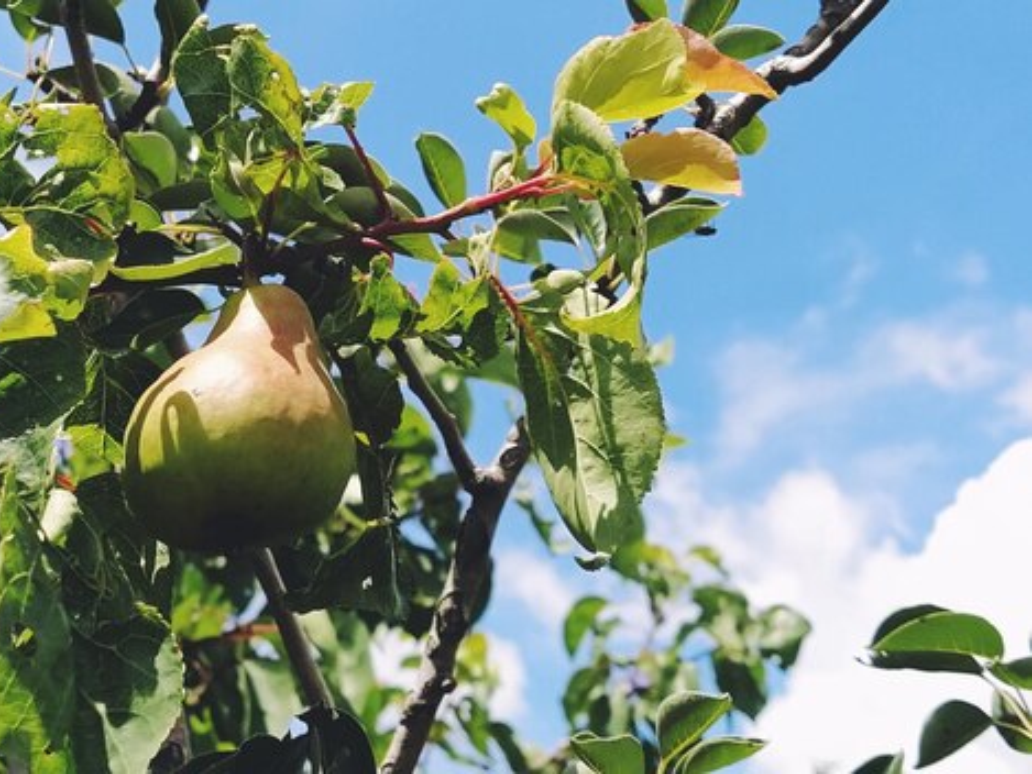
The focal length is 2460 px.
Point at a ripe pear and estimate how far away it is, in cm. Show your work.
Location: (240, 434)
Edge pixels: (185, 548), (302, 302)
Size in the image = sqrt((302 - 185)^2 + (548 - 302)^2) = 272 px
Physical size: about 8.7 cm
Distance = focal length * physical size / size in the image = 2460 * 8.7 / 272 = 78.7 cm
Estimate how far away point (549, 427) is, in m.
0.854
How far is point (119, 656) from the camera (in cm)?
77.5
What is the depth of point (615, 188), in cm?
79.9
